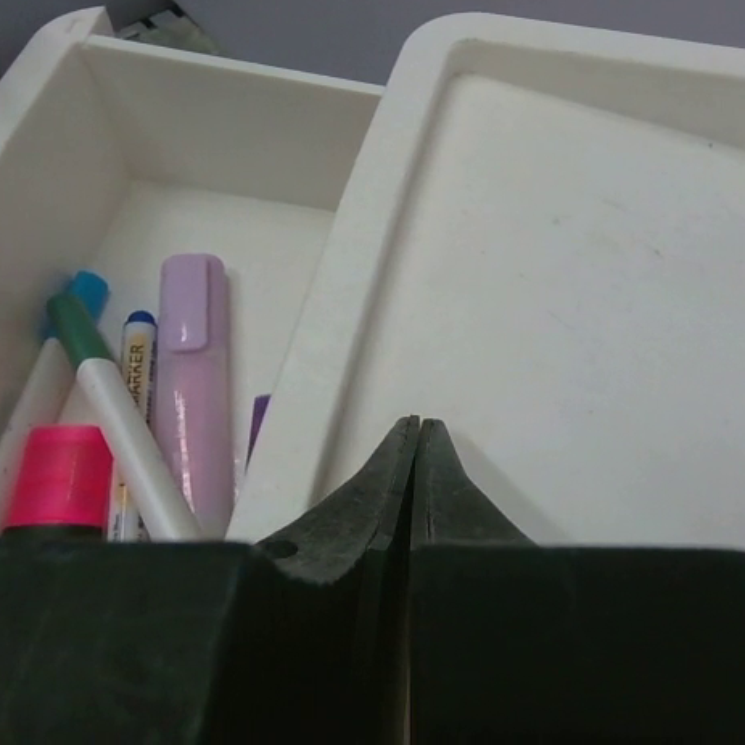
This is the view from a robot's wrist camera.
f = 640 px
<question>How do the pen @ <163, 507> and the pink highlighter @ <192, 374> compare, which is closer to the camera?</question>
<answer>the pen</answer>
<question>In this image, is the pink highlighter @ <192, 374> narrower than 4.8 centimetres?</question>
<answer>yes</answer>
